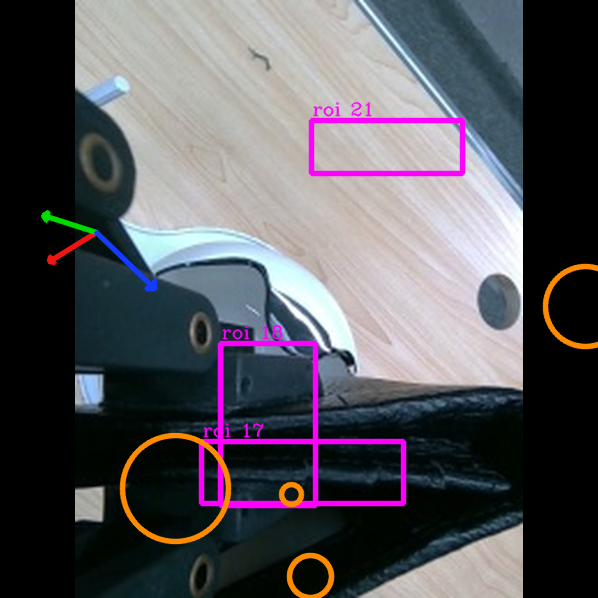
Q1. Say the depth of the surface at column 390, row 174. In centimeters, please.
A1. 41.3 cm

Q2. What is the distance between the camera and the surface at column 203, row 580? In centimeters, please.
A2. 6.7 cm

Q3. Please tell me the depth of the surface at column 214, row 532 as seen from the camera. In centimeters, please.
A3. 7.3 cm

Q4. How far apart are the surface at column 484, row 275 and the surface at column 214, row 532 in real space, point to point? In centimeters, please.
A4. 40.6 cm

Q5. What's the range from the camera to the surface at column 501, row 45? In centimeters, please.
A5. 133.0 cm

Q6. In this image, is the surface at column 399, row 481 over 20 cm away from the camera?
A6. no

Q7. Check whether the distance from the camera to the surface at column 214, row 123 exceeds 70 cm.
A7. no

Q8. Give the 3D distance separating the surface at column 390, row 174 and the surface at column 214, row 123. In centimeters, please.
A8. 14.0 cm

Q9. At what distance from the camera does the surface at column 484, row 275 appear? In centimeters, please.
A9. 43.6 cm

